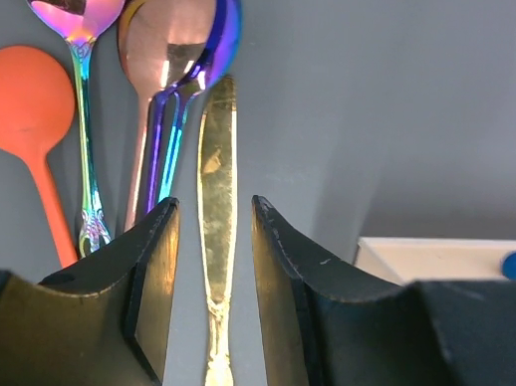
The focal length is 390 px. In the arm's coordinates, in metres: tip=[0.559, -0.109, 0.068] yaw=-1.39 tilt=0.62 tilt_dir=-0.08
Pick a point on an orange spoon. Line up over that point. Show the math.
Orange spoon: at (23, 100)
Where the gripper would land: (199, 172)
Error right in the picture ~ -0.073 m
Error up in the picture ~ 0.039 m
Picture right, in the arm's axes = (cos(yaw), sin(yaw)) = (cos(-1.39), sin(-1.39)) = (0.180, -0.984)
Picture up, in the arm's axes = (-sin(yaw), cos(yaw)) = (0.984, 0.180)
Move = error right * picture right + error up * picture up = -0.073 * (0.180, -0.984) + 0.039 * (0.984, 0.180) = (0.025, 0.079) m
Goal = tip + move = (0.559, -0.109) + (0.025, 0.079) = (0.584, -0.030) m
Distance to move = sqrt(0.025**2 + 0.079**2) = 0.083 m
Lined up before moving (within 0.02 m)? 0.083 >= 0.02, so no
